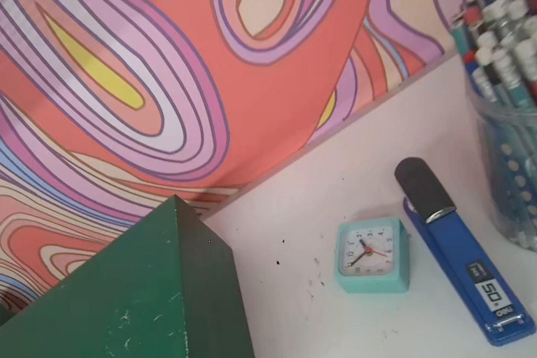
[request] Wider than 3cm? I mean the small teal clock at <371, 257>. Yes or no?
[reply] yes
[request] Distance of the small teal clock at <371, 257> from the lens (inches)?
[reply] roughly 13.3in
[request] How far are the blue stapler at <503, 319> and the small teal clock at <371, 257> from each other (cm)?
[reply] roughly 10.9cm
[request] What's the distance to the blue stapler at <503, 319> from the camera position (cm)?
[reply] roughly 25.4cm
